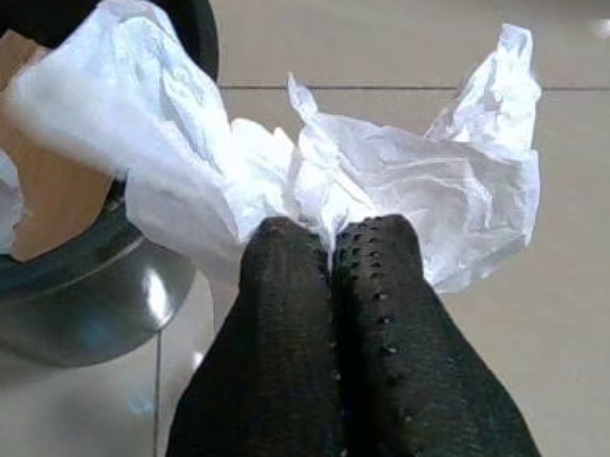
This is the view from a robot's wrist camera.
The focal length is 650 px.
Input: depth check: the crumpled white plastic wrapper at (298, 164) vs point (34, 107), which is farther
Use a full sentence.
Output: Between the crumpled white plastic wrapper at (298, 164) and point (34, 107), the object deeper in the scene is the crumpled white plastic wrapper at (298, 164).
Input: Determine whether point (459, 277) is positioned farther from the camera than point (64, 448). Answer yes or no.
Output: No
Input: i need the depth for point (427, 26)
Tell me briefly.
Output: Point (427, 26) has a depth from the camera of 62.1 cm.
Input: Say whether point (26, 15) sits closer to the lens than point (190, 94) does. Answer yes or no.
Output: No
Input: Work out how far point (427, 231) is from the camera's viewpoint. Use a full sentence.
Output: In this image, the depth of point (427, 231) is roughly 12.2 cm.
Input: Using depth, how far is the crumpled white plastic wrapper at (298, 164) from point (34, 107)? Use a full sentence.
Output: The estimated distance from point (34, 107) to the crumpled white plastic wrapper at (298, 164) is 4.4 cm.
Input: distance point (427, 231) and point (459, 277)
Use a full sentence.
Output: In the real scene, point (427, 231) and point (459, 277) are separated by 1.3 cm, point to point.
